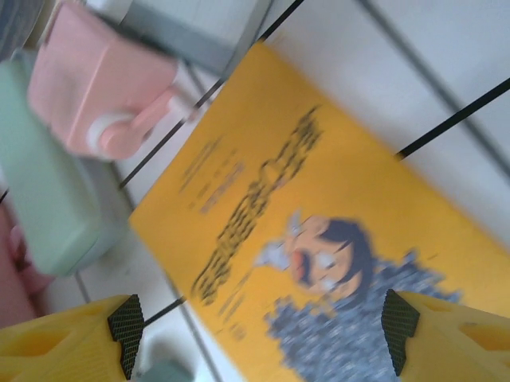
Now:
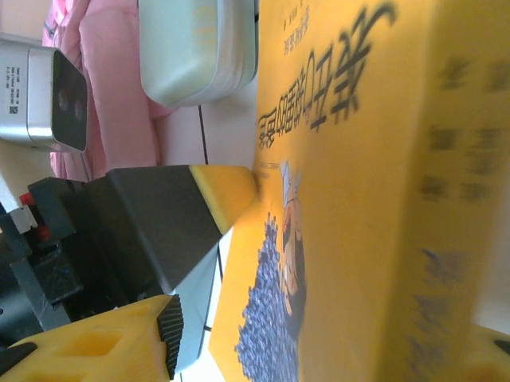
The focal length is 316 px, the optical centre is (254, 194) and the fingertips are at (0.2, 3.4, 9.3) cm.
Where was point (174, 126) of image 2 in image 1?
[53, 296]
